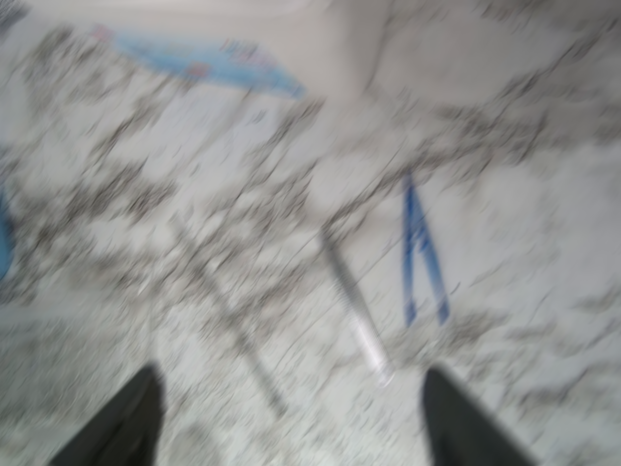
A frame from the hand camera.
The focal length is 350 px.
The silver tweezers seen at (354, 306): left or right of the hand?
Right.
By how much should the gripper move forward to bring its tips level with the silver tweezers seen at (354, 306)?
5.7 inches.
